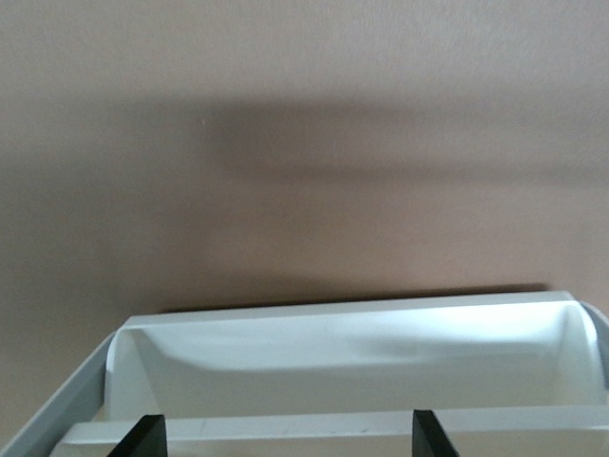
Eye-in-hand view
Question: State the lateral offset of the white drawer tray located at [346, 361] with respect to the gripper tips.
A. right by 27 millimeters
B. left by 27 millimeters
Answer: A

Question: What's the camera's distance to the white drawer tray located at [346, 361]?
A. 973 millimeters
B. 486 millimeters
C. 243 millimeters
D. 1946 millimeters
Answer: C

